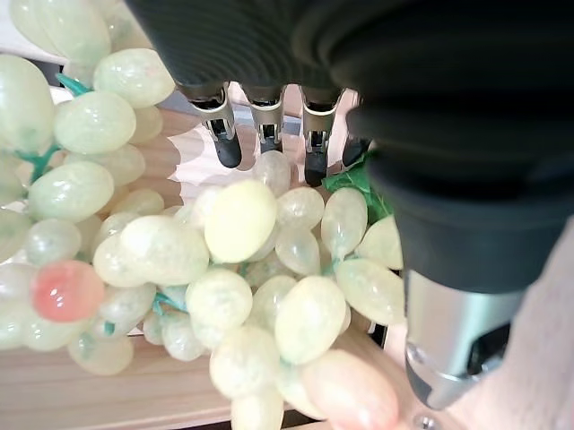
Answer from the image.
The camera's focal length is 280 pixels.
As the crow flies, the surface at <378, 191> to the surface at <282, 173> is 4.3in.
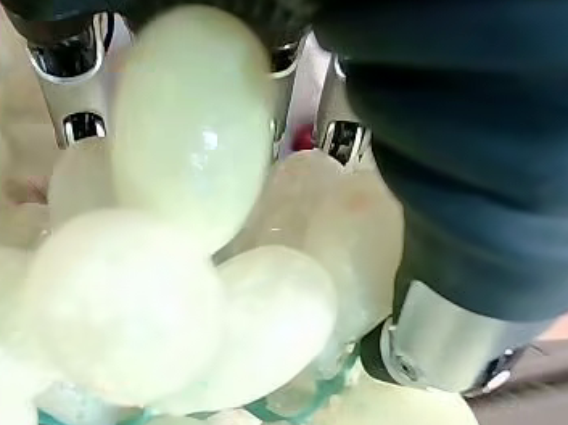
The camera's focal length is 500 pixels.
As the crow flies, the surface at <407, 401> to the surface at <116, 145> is 2.9in.
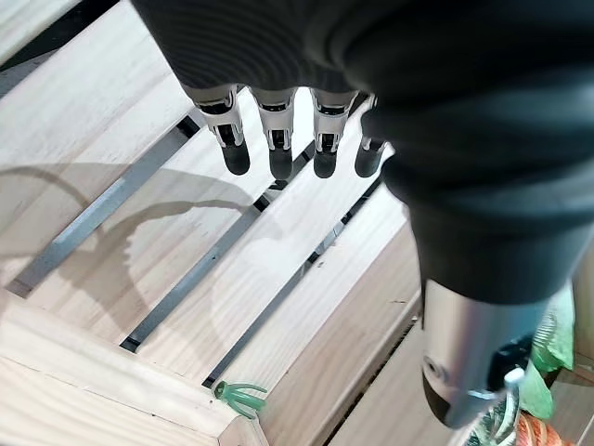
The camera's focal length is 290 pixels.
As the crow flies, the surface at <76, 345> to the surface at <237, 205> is 4.9in.
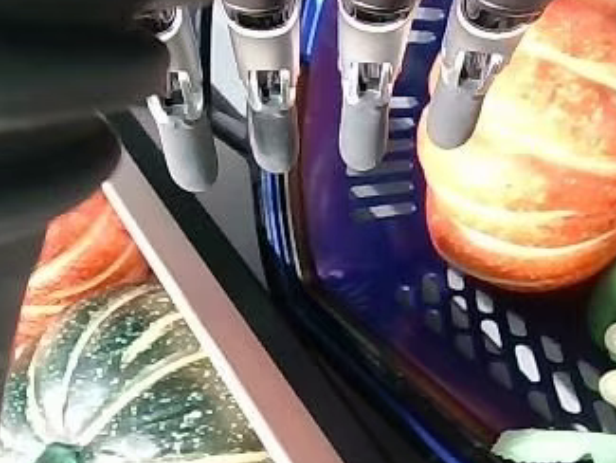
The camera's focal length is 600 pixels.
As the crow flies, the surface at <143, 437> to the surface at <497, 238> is 8.3in.
